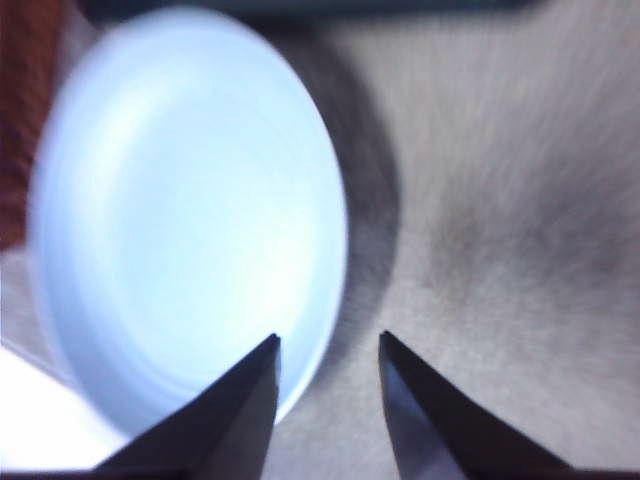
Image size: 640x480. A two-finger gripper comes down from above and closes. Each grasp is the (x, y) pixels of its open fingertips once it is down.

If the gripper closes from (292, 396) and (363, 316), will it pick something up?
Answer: Yes

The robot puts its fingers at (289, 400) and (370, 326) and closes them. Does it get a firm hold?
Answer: Yes

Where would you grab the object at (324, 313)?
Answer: [[251, 336], [383, 387]]

